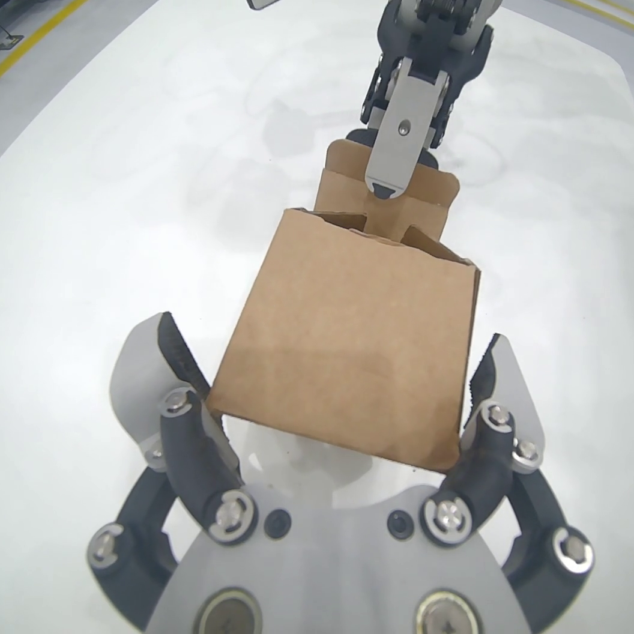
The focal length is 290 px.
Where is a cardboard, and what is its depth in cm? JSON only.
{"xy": [348, 349], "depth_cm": 9.4}
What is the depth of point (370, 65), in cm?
28.0
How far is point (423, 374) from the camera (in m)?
0.095
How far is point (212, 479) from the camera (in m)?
0.066
